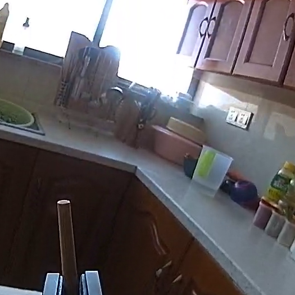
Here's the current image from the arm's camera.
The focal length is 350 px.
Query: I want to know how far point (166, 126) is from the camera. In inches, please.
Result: ~70.6in
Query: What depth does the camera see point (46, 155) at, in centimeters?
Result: ~116.9cm
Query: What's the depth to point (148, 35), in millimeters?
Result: ~1977mm
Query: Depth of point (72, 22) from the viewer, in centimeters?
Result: ~179.6cm
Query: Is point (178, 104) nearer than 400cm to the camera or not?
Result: yep
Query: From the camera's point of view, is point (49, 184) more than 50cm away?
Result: yep
